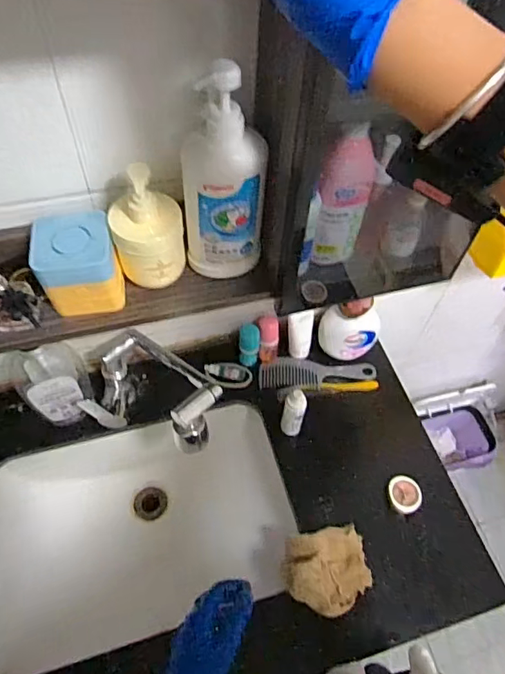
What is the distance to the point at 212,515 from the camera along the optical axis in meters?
0.964

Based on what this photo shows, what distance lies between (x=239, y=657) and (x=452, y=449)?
1.168 m

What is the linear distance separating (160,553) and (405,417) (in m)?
0.522

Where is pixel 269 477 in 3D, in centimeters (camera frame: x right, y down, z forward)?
(2.9, 23.4, 83.9)

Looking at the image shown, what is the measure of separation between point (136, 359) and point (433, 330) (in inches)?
37.68

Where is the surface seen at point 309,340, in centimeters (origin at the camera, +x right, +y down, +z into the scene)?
(10.2, 0.6, 89.3)

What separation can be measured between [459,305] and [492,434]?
1.289 ft

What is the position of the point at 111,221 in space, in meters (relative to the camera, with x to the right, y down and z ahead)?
(-0.150, -0.123, 0.542)

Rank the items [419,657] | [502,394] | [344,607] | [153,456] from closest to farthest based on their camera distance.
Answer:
[419,657] < [344,607] < [153,456] < [502,394]

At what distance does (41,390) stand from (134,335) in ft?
0.495

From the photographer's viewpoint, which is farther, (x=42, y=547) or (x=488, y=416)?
(x=488, y=416)

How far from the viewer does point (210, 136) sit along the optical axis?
481 mm

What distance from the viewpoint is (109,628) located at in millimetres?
891

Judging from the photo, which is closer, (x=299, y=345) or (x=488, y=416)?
(x=299, y=345)

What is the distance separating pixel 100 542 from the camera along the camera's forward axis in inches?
36.35

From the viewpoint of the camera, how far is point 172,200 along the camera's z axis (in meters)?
0.550

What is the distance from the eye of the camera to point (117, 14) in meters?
0.439

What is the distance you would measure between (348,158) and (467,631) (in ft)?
4.578

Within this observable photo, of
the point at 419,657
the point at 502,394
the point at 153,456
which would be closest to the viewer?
the point at 419,657

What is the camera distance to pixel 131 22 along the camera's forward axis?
44.8 cm

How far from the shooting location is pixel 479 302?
1.363 meters

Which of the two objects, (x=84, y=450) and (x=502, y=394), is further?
(x=502, y=394)

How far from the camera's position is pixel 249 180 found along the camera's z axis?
20.02 inches
